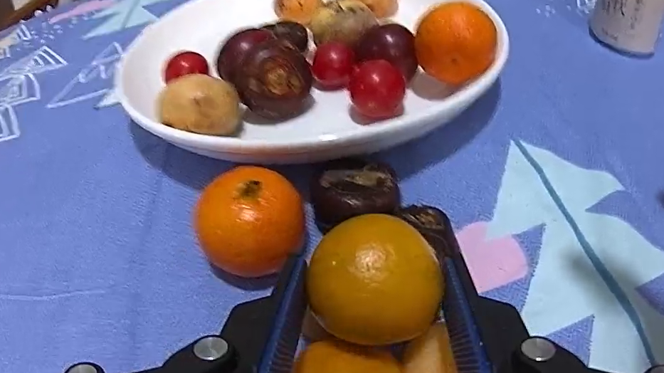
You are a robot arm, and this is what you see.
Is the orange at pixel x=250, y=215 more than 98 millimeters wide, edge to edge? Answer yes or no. no
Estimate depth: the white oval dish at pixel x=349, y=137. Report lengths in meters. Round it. Close to 0.18 meters.
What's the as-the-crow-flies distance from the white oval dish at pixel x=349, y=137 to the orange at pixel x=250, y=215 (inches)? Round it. About 2 inches apart.
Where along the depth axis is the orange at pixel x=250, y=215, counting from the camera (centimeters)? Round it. Roughly 16 centimeters from the viewpoint.
